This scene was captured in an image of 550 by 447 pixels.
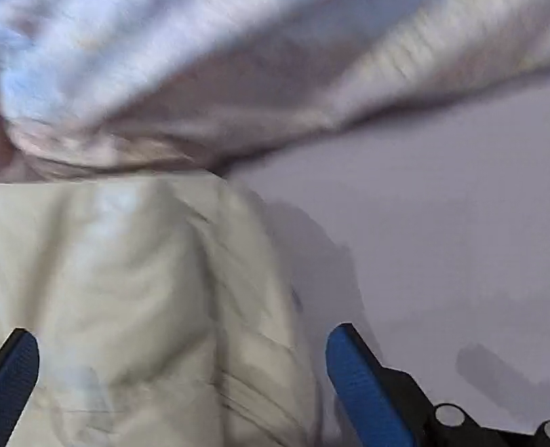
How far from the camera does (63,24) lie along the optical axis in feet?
0.63

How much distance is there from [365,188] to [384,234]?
0.03 m

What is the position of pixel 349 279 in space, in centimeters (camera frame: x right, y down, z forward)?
(3.9, 2.8, 21.2)

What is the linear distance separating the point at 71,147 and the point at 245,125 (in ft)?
0.36

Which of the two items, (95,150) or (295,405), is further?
(95,150)

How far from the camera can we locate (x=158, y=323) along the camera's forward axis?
0.483ft

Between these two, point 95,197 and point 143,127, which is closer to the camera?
point 95,197

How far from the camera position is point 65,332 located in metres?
0.15

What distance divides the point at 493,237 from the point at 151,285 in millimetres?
157

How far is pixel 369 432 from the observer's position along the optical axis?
0.09m

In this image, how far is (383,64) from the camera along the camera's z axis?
23.1 cm

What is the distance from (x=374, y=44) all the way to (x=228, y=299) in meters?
0.17

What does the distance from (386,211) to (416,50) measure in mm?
96

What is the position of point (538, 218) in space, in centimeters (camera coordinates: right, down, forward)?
(12.6, -0.3, 16.9)

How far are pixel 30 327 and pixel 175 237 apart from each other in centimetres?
7.7

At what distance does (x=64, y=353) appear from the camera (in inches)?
5.87

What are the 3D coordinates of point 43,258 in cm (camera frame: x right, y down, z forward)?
(-10.0, 1.5, 16.1)

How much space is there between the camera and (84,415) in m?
0.14

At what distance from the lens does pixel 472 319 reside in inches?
6.71

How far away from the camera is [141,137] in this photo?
0.24 m
